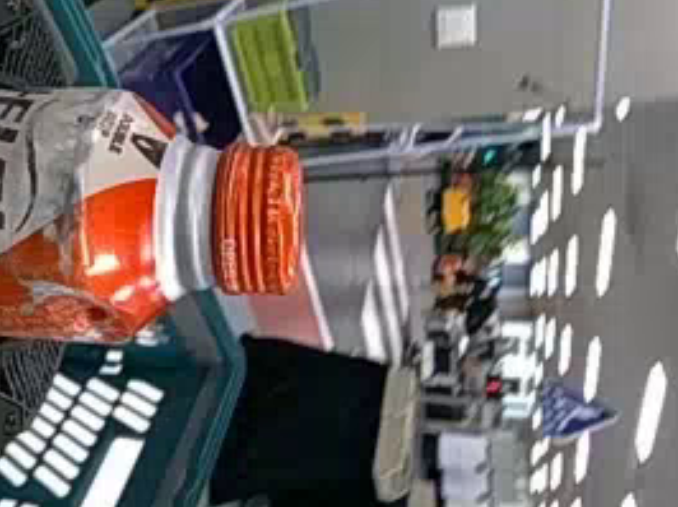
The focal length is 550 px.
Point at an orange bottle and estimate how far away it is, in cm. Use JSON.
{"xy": [21, 212], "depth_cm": 12.7}
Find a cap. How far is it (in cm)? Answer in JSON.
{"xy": [258, 217], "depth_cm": 13.2}
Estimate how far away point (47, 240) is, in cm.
12.4
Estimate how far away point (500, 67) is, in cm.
191.5
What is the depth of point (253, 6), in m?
1.917
